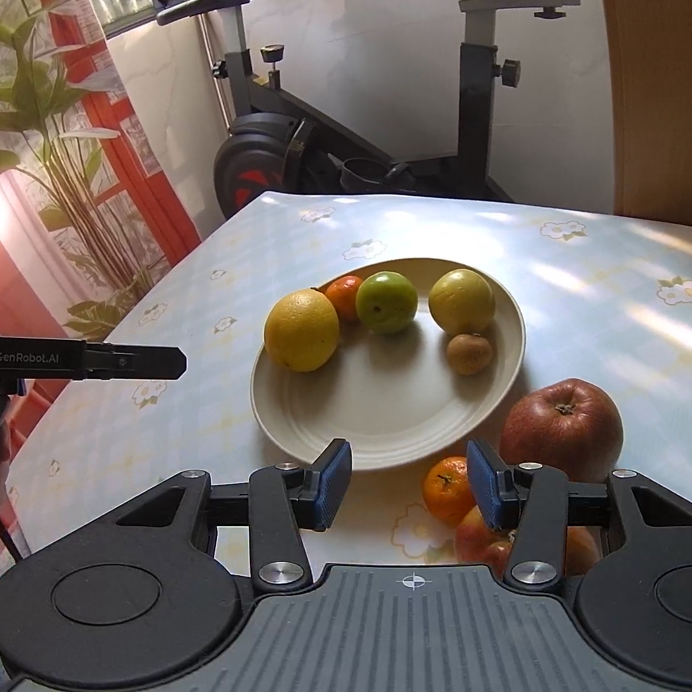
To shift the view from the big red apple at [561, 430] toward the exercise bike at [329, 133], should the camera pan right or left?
Left.
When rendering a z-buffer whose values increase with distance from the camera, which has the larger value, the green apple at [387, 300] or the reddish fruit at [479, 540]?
The green apple.
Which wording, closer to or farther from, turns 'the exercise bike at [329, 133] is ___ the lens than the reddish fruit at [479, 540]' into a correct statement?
Farther from.
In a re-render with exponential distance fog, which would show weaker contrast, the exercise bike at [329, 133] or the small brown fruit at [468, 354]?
The exercise bike.
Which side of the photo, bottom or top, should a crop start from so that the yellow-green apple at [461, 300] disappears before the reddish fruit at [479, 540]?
Top.
